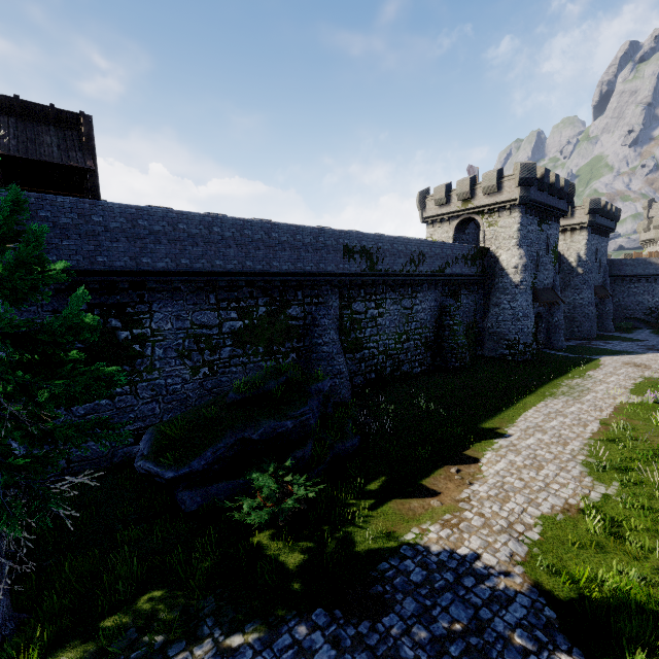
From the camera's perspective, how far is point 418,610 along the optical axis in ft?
22.5

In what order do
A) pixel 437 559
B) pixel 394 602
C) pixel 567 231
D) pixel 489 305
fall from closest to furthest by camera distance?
pixel 394 602 → pixel 437 559 → pixel 489 305 → pixel 567 231

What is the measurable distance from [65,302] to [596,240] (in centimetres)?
5587

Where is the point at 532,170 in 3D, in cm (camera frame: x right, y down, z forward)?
(1701, -1331, 2756)

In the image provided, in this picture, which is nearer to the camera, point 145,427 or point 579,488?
point 579,488

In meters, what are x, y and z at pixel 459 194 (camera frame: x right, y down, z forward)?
(12.65, -13.15, 32.00)

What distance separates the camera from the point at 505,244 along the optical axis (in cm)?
3011

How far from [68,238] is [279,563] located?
12.8 m

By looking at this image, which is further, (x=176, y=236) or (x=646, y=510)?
(x=176, y=236)

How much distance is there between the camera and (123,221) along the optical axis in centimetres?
1287

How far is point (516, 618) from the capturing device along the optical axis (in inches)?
262

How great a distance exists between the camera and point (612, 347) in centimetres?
3491

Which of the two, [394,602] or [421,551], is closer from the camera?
[394,602]

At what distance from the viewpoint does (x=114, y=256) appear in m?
12.8

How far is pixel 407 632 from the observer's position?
6410 millimetres

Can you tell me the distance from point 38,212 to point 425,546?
52.6 feet

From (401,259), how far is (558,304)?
20.8 m

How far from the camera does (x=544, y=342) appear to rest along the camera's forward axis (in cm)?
3431

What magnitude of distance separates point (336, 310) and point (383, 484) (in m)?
11.4

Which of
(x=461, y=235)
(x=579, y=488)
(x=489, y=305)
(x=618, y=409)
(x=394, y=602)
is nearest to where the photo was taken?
(x=394, y=602)

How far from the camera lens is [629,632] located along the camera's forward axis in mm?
6293

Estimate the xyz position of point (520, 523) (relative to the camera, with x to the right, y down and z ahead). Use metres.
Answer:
(5.44, 5.53, 9.39)

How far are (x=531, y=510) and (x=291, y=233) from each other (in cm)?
1539
